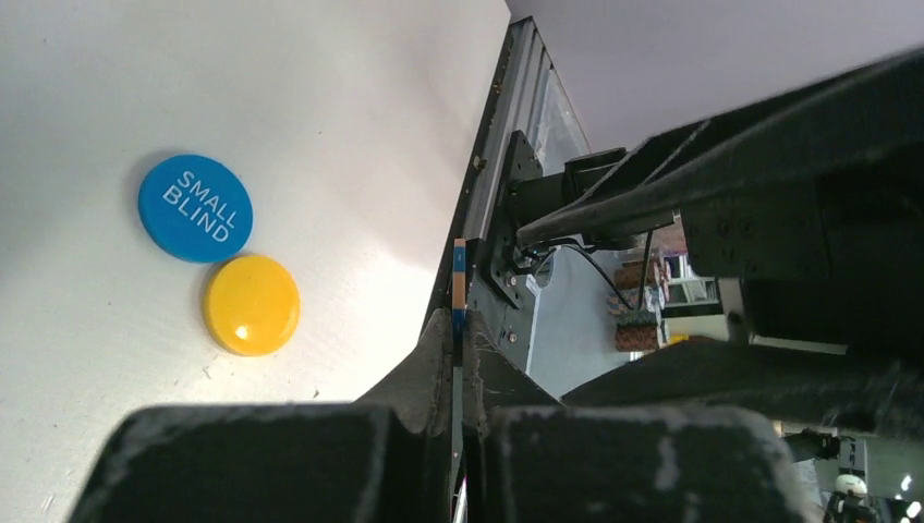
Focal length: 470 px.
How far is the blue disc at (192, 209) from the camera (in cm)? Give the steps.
True size ≈ 4.9 cm
Opposite edges: (138, 209), (252, 209)
Apparent size = 252 − 138 = 114 px
Depth = focal length × true size ÷ apparent size = 470 × 4.9 ÷ 114 = 20.2 cm
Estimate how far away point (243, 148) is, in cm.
24.0
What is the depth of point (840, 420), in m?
0.130
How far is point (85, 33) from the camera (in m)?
0.186
